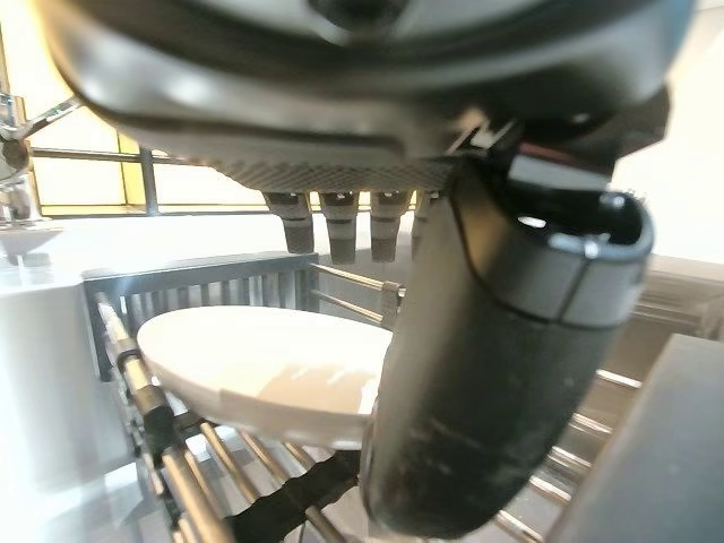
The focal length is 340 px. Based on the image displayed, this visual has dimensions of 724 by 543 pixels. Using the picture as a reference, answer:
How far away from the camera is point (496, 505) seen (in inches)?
2.82

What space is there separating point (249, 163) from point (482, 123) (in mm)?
45

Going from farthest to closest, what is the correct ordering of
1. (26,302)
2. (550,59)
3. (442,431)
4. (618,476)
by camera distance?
(26,302) > (618,476) > (442,431) > (550,59)

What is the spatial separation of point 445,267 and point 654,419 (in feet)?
0.349

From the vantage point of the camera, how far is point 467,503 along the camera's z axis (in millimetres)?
72

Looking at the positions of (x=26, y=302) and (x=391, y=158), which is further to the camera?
(x=26, y=302)

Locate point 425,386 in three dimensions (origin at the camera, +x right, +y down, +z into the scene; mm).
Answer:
(9, 18, 62)

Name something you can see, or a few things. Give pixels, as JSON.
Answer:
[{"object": "plate", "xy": [255, 362]}]

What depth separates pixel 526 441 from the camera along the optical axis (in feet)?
0.202

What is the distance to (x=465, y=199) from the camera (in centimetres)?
5.4

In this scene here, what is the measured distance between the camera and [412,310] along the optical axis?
6.6cm

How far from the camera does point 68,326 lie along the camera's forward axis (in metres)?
0.295

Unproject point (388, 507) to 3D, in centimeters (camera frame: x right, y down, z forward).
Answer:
(0.3, 5.3, 8.2)

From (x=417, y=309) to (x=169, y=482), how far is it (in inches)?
4.90

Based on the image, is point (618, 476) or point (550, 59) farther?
point (618, 476)

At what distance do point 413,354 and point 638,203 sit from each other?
1.74 inches

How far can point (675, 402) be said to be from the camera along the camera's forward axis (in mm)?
119

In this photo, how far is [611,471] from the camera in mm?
92
